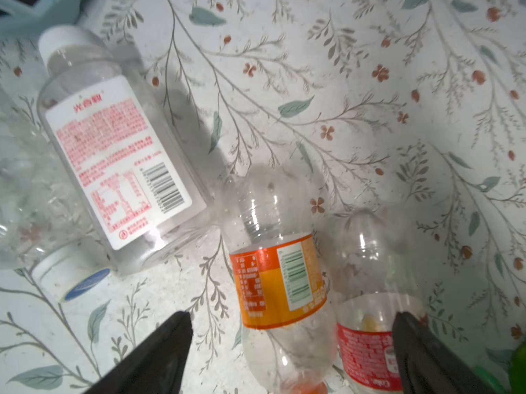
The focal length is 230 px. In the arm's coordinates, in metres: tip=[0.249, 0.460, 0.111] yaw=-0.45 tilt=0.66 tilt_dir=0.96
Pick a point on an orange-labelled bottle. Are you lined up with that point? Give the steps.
Orange-labelled bottle: pixel (279, 277)
Spot straight below the gripper: (283, 302)
Error right in the image ≈ -0.002 m
Error up in the image ≈ 0.013 m
Image right, in the arm's axes = (cos(yaw), sin(yaw)) = (cos(-0.45), sin(-0.45)) = (0.900, -0.435)
Image up, in the arm's axes = (-sin(yaw), cos(yaw)) = (0.435, 0.900)
Move = error right × image right + error up × image up = -0.002 × (0.900, -0.435) + 0.013 × (0.435, 0.900) = (0.004, 0.013) m
New position = tip + move = (0.249, 0.460) + (0.004, 0.013) = (0.253, 0.473) m
Length of the move = √(0.004² + 0.013²) = 0.014 m
Lined up (within 0.02 m)? 0.014 < 0.02, so yes
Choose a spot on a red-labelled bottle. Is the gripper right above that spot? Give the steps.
Red-labelled bottle: pixel (365, 344)
Spot straight below the gripper: (283, 302)
Error right in the image ≈ 0.050 m
Error up in the image ≈ -0.026 m
Image right, in the arm's axes = (cos(yaw), sin(yaw)) = (cos(-0.45), sin(-0.45)) = (0.900, -0.435)
Image up, in the arm's axes = (-sin(yaw), cos(yaw)) = (0.435, 0.900)
Move = error right × image right + error up × image up = 0.050 × (0.900, -0.435) + (-0.026) × (0.435, 0.900) = (0.034, -0.045) m
New position = tip + move = (0.249, 0.460) + (0.034, -0.045) = (0.283, 0.415) m
Length of the move = √(0.034² + (-0.045)²) = 0.056 m
Lined up (within 0.02 m)? 0.056 ≥ 0.02, so no
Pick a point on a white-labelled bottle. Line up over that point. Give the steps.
White-labelled bottle: pixel (118, 162)
Spot straight below the gripper: (283, 302)
Error right in the image ≈ -0.099 m
Error up in the image ≈ 0.076 m
Image right, in the arm's axes = (cos(yaw), sin(yaw)) = (cos(-0.45), sin(-0.45)) = (0.900, -0.435)
Image up, in the arm's axes = (-sin(yaw), cos(yaw)) = (0.435, 0.900)
Move = error right × image right + error up × image up = -0.099 × (0.900, -0.435) + 0.076 × (0.435, 0.900) = (-0.056, 0.111) m
New position = tip + move = (0.249, 0.460) + (-0.056, 0.111) = (0.193, 0.571) m
Length of the move = √((-0.056)² + 0.111²) = 0.124 m
Lined up before moving (within 0.02 m)? 0.124 ≥ 0.02, so no
